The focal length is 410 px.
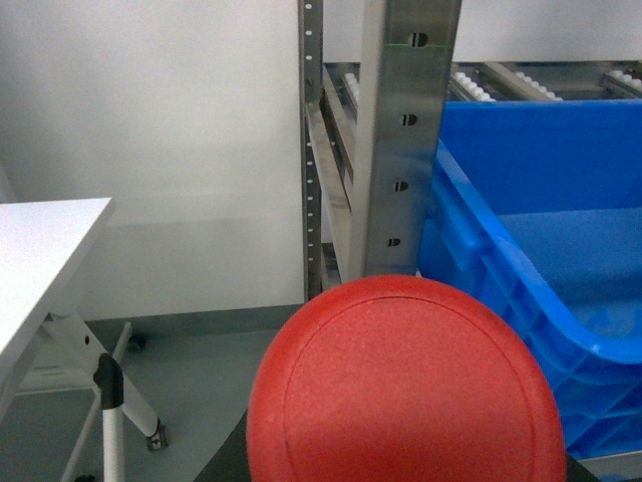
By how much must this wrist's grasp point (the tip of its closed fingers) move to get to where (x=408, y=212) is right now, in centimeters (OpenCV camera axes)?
(5.3, -5.4, 22.3)

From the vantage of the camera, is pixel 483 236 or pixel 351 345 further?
pixel 483 236

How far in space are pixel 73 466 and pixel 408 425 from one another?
1.220 metres

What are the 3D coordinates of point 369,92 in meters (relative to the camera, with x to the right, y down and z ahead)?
(0.027, -0.110, 0.281)

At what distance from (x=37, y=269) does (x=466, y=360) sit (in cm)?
67.7

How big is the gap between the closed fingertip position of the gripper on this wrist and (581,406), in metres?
0.238

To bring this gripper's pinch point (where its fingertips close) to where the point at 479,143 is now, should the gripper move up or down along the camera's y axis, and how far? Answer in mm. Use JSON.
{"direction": "up", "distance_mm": 150}

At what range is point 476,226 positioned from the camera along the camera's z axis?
29.9 centimetres

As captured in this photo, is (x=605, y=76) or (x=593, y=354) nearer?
(x=593, y=354)

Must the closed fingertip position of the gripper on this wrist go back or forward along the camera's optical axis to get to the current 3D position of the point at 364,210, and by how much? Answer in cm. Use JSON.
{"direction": "forward", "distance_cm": 22.3}

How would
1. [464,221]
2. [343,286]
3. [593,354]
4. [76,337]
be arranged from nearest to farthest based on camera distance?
1. [343,286]
2. [593,354]
3. [464,221]
4. [76,337]

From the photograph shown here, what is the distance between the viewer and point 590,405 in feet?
0.862

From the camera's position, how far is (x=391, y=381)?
0.244ft

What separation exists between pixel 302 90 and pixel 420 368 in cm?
86.3

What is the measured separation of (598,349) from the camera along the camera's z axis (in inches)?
8.17

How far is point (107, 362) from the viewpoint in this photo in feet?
2.599

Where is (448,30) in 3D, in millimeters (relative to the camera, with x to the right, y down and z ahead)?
(74, -138, 252)

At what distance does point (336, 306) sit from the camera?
3.31 inches

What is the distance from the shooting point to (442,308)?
8.5cm

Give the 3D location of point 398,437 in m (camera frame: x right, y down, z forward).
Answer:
(0.012, 0.032, 0.070)

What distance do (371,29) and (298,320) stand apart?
25.4cm

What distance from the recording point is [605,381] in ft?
0.746

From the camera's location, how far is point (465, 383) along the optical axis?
0.063 meters

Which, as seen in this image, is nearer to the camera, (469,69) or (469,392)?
(469,392)

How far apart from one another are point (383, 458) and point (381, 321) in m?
0.025

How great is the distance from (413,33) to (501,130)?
0.260 metres

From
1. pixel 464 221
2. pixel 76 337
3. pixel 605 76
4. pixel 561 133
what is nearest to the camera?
pixel 464 221
